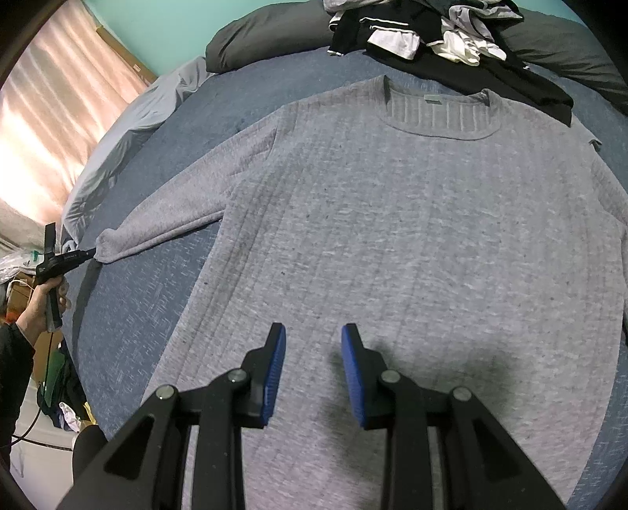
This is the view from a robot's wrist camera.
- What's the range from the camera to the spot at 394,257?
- I'd estimate 7.4 in.
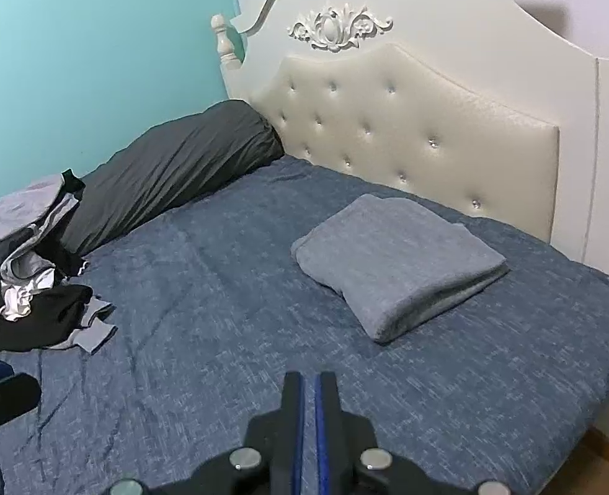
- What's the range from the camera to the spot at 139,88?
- I'd estimate 49.8 in.
